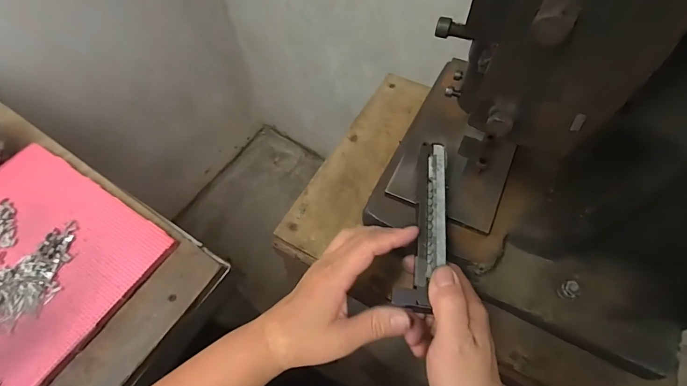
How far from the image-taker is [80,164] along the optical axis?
18.46 inches

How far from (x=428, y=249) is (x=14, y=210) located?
0.488 meters

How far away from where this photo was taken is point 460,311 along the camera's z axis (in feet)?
0.771

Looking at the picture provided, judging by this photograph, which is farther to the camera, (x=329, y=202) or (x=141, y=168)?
(x=141, y=168)

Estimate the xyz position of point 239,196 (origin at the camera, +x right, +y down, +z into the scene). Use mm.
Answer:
(-381, 15, 1260)

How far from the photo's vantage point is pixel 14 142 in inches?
18.93

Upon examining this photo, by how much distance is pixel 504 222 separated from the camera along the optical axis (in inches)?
12.64

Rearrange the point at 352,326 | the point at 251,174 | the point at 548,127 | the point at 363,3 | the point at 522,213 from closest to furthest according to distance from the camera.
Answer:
the point at 548,127 → the point at 352,326 → the point at 522,213 → the point at 363,3 → the point at 251,174

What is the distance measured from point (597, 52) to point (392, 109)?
13.74 inches

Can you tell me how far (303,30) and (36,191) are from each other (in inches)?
27.00

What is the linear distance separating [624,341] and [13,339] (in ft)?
1.914

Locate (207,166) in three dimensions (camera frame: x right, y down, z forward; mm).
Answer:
(-489, -97, 1234)

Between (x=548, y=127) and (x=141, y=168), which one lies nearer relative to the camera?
(x=548, y=127)

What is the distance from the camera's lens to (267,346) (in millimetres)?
260

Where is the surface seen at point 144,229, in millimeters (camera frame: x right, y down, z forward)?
(-233, 42, 401)

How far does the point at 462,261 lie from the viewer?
312 millimetres

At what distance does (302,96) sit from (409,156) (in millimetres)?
901

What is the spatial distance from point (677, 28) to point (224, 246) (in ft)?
3.806

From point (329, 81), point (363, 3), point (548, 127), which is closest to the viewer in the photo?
point (548, 127)

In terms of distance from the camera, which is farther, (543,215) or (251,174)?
(251,174)

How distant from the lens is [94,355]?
347 mm

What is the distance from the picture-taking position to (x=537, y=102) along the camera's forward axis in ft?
0.592

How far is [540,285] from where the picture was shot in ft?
1.076
